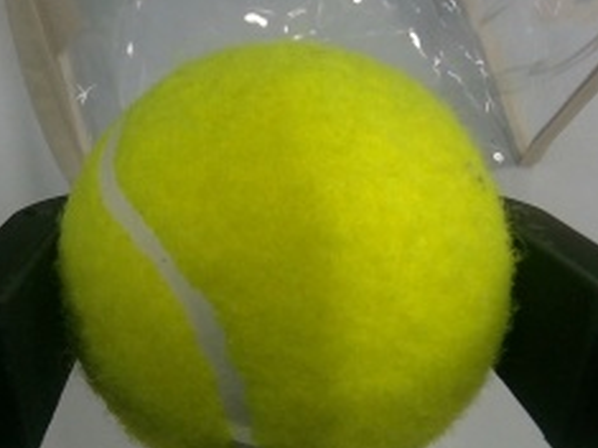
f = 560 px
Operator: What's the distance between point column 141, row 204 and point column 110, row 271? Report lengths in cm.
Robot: 1 cm.
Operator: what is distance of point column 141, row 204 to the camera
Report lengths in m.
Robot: 0.07 m.
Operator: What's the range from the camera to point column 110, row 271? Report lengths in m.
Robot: 0.07 m.
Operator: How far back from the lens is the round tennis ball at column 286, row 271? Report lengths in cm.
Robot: 7 cm.
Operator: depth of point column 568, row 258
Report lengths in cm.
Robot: 8 cm.
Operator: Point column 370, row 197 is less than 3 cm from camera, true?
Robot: No.
